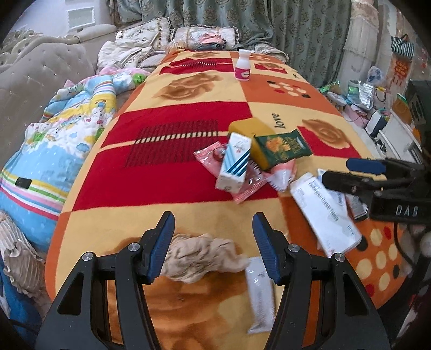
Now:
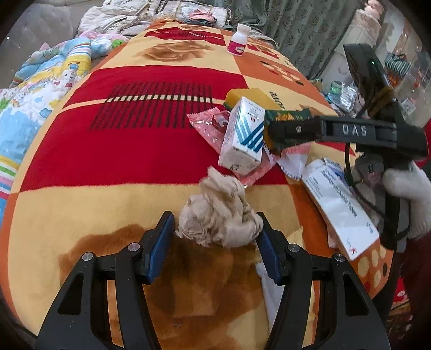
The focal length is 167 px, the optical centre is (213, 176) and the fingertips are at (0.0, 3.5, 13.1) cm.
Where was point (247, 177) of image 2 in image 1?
[241, 194]
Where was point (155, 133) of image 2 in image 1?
[172, 168]
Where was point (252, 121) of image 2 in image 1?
[237, 152]
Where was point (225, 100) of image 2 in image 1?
[228, 131]
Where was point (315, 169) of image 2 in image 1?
[303, 182]
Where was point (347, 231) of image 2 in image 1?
[327, 234]
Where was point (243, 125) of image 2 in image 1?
[229, 157]
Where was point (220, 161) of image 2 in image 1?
[216, 185]
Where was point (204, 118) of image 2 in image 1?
[208, 152]
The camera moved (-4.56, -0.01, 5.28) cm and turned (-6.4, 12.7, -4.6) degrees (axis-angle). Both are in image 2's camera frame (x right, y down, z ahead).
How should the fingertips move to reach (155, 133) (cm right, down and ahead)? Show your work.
In image 1: (172, 168)
Lens distortion: too large to triangulate
Depth by eye: about 16.4 cm
Right of the camera: about -6.1 cm
Down from the camera: about -4.5 cm
From the fingertips = (right, down, depth) - fingertips = (-6.1, -4.5, 16.4) - (0.0, 3.5, 13.1) = (-6.1, -8.0, 3.3) cm
Is that point where the fingertips would close? no
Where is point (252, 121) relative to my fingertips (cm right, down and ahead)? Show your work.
In image 1: (237, 152)
Lens distortion: small
Without the rotation = (237, 152) rotated by (6.4, -12.7, 4.6) degrees = (203, 133)
Parallax in x = 203 - 252 = -49 px
Pixels from centre = 203 - 213 = -10 px
Depth = (focal length * move right - pixels from centre * move ahead) / parallax = (167 * (-4.56) - (-10) * 5.28) / (-49) = (-761.52 - (-52.8)) / (-49) = -708.72 / (-49) = 14.5 cm
Right of the camera: about 3.6 cm
Down from the camera: about -5.1 cm
From the fingertips = (right, down, depth) - fingertips = (3.6, -5.1, 14.5) - (0.0, 3.5, 13.1) = (3.6, -8.6, 1.4) cm
Is that point where the fingertips would close? no
